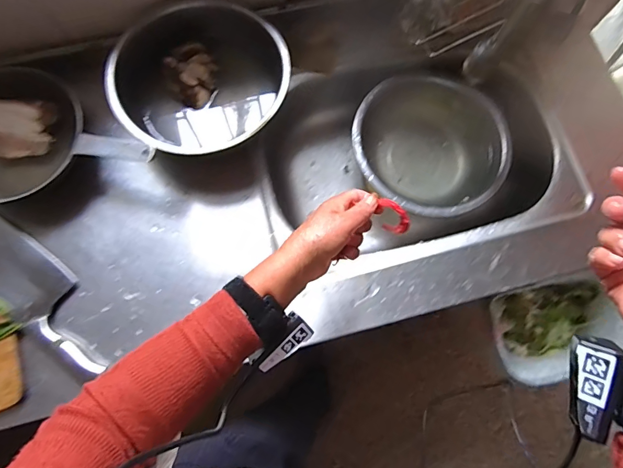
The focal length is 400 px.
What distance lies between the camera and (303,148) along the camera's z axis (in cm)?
77.5

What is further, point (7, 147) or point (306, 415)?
point (306, 415)

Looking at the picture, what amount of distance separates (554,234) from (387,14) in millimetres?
430

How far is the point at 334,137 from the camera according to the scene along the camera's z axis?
2.559 feet

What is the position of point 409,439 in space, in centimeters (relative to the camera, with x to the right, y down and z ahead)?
(31.0, 64.6, 129.3)

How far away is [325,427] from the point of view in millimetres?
1281

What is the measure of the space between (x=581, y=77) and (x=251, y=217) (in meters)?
0.628

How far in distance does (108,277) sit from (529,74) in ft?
2.529

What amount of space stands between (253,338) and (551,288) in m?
0.632

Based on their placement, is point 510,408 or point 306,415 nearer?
point 306,415

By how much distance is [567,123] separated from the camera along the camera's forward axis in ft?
2.314

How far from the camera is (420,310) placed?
58.7 cm

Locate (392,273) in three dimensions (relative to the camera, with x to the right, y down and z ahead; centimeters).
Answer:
(11.9, 5.7, 59.9)

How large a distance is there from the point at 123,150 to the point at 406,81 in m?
0.481

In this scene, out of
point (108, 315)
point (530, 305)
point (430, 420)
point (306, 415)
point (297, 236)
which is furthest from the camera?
point (430, 420)

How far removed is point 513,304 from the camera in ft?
2.550

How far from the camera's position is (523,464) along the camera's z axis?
4.165 ft

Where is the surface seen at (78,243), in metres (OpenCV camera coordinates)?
(-0.344, 0.013, 0.600)

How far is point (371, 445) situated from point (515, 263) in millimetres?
932

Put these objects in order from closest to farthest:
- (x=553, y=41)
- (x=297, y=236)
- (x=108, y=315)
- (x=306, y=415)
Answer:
(x=297, y=236), (x=108, y=315), (x=553, y=41), (x=306, y=415)

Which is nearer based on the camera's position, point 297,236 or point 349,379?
point 297,236

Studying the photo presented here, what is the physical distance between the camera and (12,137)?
58.5 cm

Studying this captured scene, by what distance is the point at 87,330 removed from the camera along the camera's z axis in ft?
1.871
